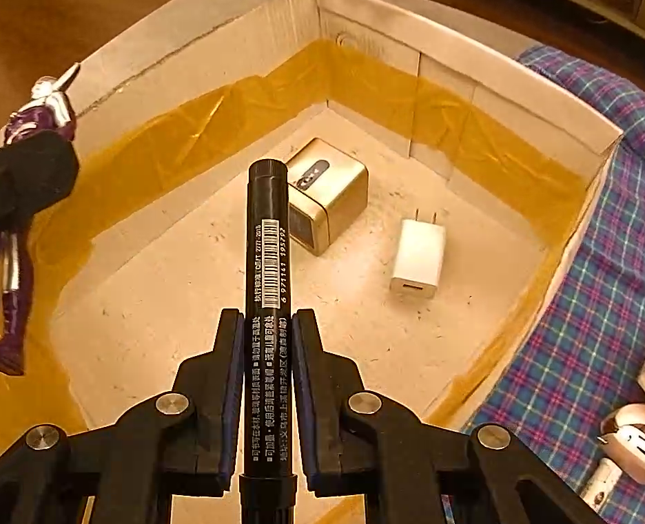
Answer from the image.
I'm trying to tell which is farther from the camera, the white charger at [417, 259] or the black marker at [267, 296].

The white charger.

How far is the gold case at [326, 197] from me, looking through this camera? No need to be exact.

25 cm.

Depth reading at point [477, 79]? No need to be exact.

21 cm.

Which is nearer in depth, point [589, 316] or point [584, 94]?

Point [589, 316].

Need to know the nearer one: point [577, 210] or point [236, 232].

Point [577, 210].

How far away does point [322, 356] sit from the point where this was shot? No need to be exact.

10 cm.

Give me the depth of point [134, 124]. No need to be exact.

22 cm.

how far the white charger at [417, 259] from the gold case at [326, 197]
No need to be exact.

7 cm.

